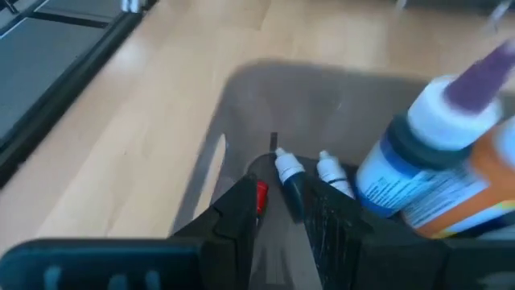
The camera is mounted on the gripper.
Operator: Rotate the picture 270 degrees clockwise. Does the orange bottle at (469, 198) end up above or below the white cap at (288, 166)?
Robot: above
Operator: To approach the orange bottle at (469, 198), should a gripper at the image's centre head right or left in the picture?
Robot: right
